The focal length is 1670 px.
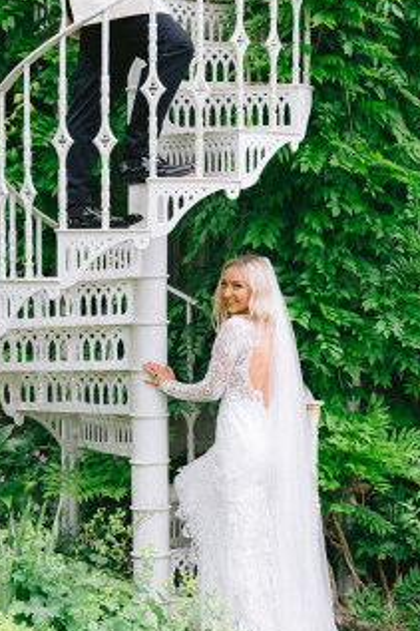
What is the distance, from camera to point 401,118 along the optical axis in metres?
8.79

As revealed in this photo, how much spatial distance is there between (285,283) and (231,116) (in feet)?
3.10

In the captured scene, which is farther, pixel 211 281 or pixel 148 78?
pixel 211 281

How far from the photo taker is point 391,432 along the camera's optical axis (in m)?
8.85

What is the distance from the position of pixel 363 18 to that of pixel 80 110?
1.62 meters

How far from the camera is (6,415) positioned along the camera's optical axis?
9636mm

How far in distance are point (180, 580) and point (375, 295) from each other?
1.79 metres

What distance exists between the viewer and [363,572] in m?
9.00

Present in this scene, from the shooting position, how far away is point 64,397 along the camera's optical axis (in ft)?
28.0

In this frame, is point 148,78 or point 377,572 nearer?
point 148,78

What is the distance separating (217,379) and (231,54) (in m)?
1.77

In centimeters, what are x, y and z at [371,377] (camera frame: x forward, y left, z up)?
(910, -88, -34)

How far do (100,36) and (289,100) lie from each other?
1.03 meters

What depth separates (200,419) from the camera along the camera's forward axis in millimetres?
9665

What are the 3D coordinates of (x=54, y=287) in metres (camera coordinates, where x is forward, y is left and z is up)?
(7.88, 0.73, 0.13)

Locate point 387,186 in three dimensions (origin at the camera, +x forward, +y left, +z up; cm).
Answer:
(885, -94, 69)

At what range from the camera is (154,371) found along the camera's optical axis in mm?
8023

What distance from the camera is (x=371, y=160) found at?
862cm

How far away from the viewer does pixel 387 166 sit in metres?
8.66

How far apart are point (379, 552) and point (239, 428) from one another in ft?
4.80
